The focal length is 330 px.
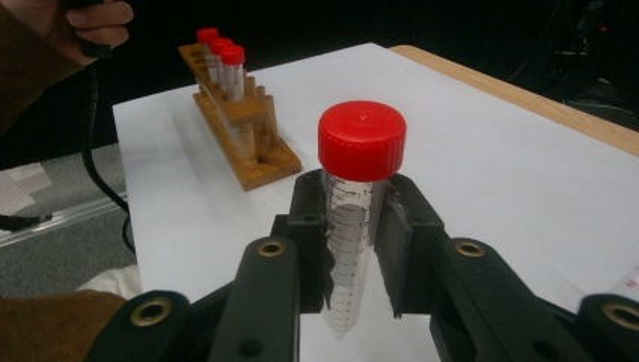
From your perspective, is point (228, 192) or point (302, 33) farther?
point (302, 33)

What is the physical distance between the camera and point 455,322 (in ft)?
0.223

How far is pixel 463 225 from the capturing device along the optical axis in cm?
29.3

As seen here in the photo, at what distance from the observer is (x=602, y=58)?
1668 mm

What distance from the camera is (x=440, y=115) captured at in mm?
443

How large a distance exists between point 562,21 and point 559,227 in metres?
1.464

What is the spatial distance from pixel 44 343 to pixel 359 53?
611 mm

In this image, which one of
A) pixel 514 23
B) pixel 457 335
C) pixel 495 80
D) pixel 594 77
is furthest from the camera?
pixel 594 77

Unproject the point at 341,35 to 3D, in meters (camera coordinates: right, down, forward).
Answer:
(0.094, -0.611, 1.376)

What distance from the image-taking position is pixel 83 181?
1.408 metres

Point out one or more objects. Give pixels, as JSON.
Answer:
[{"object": "clear graduated plastic tube", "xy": [354, 227]}]

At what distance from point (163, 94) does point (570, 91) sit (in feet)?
6.530

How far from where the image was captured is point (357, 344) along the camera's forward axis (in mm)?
218

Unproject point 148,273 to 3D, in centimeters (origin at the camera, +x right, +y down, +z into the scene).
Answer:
(-14.1, 7.7, 26.9)

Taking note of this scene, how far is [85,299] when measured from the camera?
30.0 cm

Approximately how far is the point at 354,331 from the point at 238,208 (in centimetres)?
16.2

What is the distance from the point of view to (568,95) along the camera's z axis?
171.8cm

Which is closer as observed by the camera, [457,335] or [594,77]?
[457,335]
